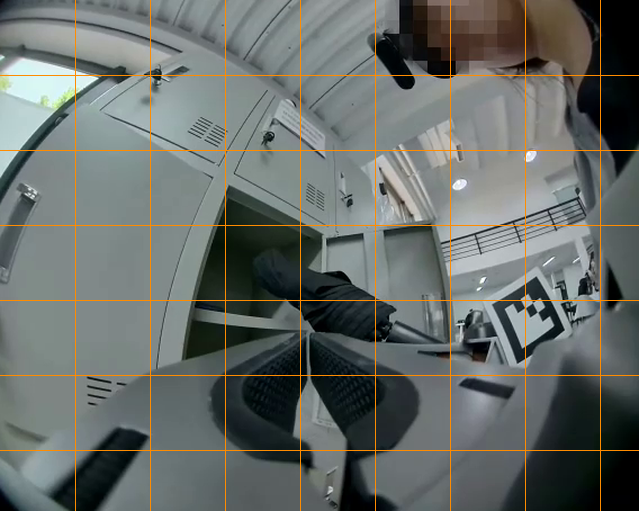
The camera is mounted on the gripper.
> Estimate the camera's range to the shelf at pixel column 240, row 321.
10.8 inches.
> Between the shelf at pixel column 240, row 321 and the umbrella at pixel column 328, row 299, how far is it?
7.0 inches.
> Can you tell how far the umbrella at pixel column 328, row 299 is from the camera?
8.1 inches.
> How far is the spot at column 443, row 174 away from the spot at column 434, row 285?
238.3 inches.
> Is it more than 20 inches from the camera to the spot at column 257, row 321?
No.
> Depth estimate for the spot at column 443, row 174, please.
172.7 inches.
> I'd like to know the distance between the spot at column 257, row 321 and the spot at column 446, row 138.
225.1 inches.
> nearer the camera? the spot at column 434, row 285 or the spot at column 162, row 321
The spot at column 162, row 321.
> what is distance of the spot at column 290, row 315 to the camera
17.4 inches.
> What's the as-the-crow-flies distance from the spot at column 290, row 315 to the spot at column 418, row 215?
250.6 inches.
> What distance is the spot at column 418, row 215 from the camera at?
215.4 inches.
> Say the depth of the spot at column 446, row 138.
135.6 inches.
